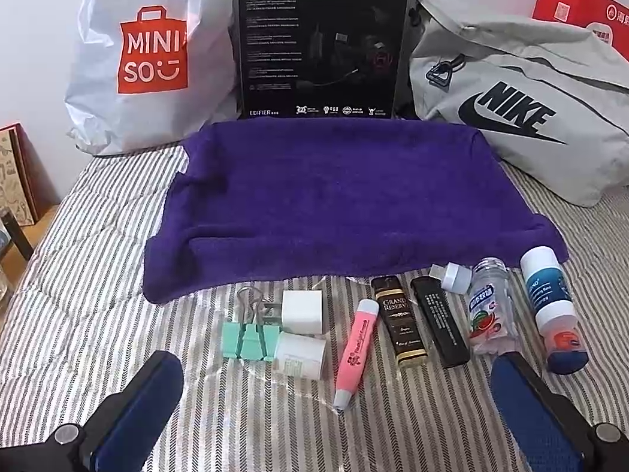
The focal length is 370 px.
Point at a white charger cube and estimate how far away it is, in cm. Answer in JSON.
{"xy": [302, 307], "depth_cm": 25.0}
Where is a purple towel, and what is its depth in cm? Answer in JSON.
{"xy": [272, 199], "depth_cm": 35.6}
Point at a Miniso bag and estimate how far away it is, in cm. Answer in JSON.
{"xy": [152, 69], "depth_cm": 33.2}
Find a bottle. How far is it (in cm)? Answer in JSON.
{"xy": [488, 296], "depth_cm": 25.7}
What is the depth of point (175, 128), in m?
0.405
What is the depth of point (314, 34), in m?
0.396
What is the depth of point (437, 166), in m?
0.414
